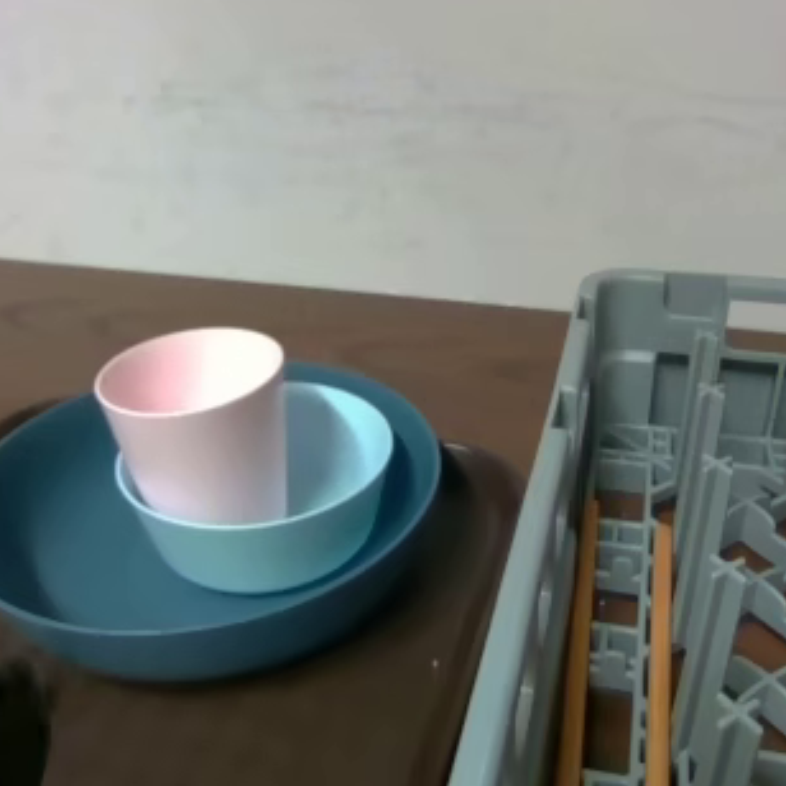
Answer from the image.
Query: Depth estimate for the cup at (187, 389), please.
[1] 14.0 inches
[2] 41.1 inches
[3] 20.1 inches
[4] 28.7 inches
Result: [1]
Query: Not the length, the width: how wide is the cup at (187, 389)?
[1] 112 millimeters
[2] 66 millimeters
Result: [2]
